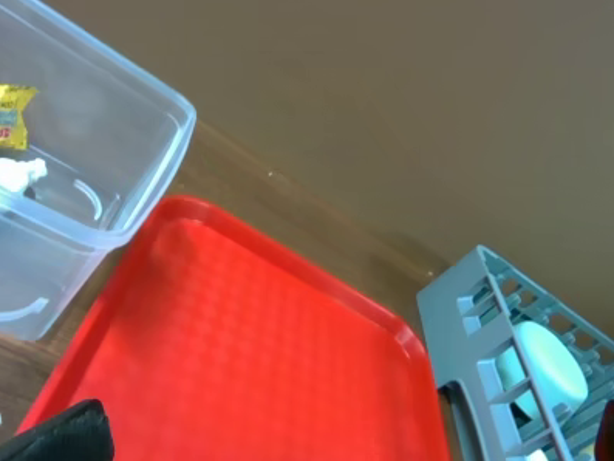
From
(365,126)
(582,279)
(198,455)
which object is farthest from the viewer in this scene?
(582,279)

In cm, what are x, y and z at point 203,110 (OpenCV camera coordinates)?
(-11.7, -13.7, 59.5)

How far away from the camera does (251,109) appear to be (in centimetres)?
59.1

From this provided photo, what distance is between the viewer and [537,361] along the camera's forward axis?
1.530 feet

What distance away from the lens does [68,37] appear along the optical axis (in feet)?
1.161

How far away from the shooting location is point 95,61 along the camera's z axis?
0.360 metres

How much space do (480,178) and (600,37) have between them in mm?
203

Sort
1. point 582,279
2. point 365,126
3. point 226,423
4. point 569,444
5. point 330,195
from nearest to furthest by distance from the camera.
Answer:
point 226,423
point 569,444
point 365,126
point 330,195
point 582,279

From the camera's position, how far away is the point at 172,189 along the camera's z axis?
46.9 cm

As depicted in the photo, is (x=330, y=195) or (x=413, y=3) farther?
(x=330, y=195)

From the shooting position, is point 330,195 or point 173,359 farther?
point 330,195

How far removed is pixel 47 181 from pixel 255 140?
27.1cm

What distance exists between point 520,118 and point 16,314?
53.6 cm

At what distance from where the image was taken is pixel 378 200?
645 millimetres

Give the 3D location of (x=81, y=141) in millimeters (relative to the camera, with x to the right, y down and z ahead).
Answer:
(-165, -65, 391)

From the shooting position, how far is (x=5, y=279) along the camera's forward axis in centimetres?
30.4

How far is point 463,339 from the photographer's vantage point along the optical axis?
19.91 inches

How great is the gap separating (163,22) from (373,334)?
390mm

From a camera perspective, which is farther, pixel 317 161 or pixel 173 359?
pixel 317 161

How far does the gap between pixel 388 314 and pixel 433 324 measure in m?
0.081

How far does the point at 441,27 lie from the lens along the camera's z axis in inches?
21.01

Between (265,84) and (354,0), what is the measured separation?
13.2 centimetres

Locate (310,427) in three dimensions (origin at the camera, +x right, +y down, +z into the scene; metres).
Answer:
(0.003, 0.142, 0.357)
